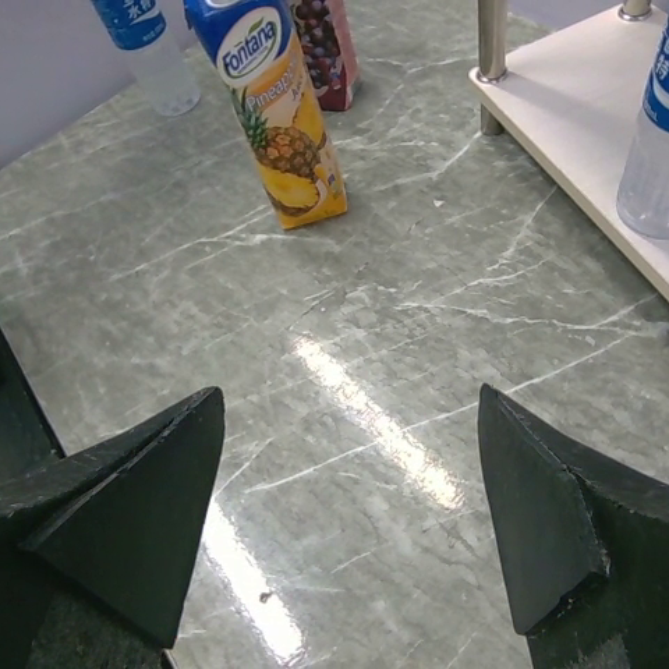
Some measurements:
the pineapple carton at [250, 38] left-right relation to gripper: left
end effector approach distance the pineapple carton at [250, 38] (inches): 13
